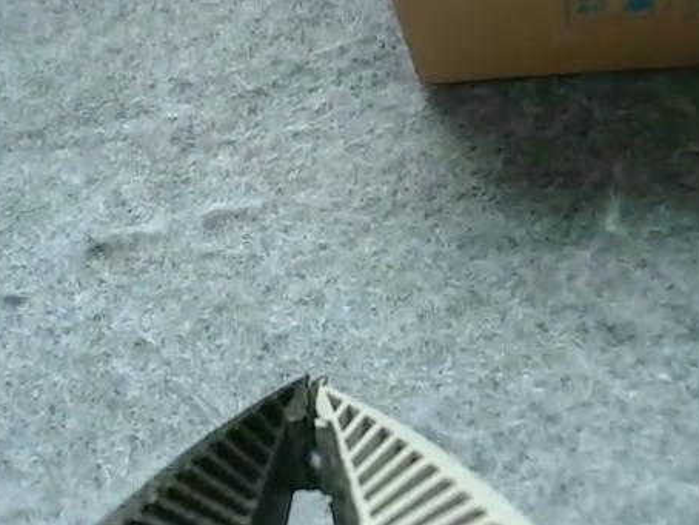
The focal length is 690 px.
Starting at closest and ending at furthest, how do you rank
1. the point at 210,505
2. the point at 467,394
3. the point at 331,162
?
the point at 210,505, the point at 467,394, the point at 331,162

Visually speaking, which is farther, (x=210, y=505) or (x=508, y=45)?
(x=508, y=45)

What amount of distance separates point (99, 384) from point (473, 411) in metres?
0.094

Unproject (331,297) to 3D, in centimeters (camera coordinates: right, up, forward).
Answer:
(-0.4, -0.8, 16.3)

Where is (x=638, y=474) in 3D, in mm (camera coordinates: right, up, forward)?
(56, -41, 134)

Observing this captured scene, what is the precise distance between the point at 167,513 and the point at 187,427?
0.073 meters

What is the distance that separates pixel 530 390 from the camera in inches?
5.67

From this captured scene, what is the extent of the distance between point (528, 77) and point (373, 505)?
0.364 feet

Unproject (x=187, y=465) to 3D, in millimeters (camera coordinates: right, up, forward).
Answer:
(-24, -30, 103)

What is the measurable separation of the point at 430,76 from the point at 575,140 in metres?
0.037

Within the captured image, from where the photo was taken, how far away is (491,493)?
9.4 centimetres

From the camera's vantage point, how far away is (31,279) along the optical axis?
0.190 metres

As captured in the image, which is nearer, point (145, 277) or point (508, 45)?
point (508, 45)

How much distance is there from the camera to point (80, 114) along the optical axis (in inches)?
7.93

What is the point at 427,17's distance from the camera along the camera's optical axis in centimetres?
14.4

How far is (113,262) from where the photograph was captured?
0.602 ft

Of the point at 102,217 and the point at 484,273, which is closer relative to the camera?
the point at 484,273

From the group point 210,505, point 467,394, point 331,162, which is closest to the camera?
point 210,505

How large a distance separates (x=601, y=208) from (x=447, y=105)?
0.145ft

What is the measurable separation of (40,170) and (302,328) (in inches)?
3.74

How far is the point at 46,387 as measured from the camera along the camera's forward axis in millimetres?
178

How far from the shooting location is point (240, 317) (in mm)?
168

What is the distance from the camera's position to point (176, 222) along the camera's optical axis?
181mm
